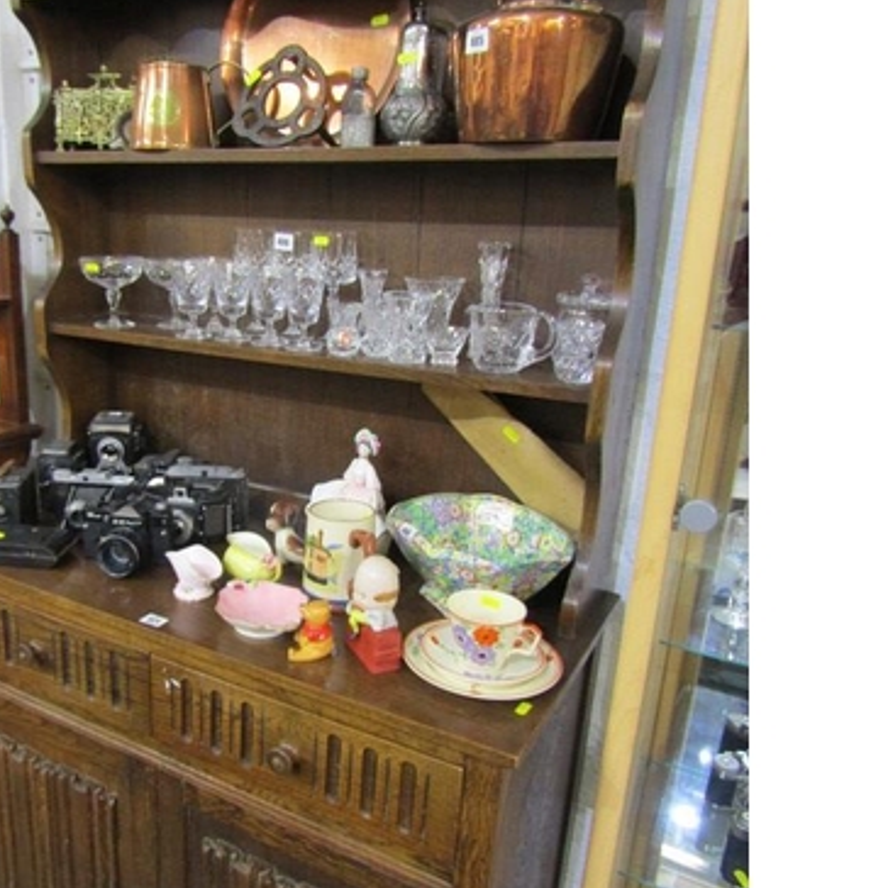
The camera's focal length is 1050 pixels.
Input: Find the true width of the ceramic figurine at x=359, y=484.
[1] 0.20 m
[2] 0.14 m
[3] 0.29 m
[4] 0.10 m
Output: [4]
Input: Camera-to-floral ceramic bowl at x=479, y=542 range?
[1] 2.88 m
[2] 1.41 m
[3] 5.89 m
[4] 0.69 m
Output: [2]
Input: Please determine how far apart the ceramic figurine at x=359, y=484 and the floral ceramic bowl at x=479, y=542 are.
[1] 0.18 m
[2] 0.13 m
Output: [1]
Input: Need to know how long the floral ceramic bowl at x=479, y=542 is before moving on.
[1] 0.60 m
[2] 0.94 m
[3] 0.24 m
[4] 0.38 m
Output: [3]
